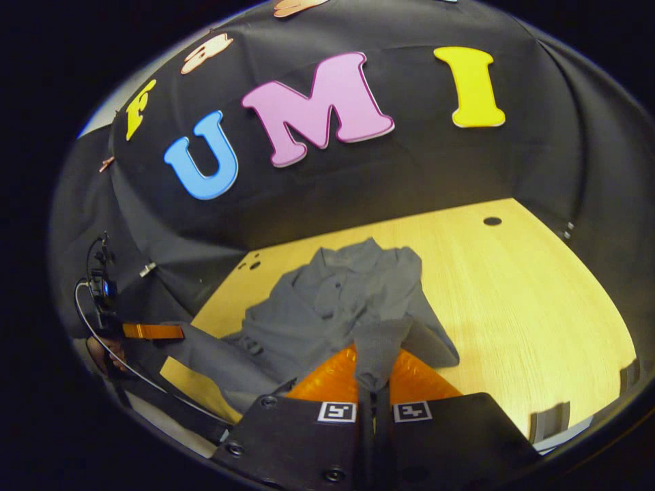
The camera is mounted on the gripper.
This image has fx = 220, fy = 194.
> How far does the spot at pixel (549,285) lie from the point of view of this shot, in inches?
9.3 in
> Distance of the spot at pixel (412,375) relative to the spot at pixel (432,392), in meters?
0.019 m
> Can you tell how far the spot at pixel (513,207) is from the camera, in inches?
19.1 in
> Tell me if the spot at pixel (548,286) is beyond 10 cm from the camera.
Yes
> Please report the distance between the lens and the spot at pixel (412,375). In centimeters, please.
8.9 cm
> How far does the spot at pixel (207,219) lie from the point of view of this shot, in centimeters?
79.1 cm
